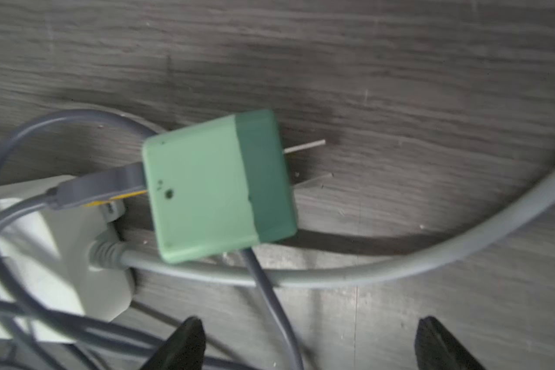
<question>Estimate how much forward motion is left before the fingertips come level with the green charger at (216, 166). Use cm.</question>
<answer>2.4cm</answer>
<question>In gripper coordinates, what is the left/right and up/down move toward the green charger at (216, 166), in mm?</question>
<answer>34mm left, 44mm up</answer>
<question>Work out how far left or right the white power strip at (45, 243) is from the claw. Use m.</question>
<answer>0.121m left</answer>
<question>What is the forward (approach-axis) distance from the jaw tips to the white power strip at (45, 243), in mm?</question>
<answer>38mm</answer>
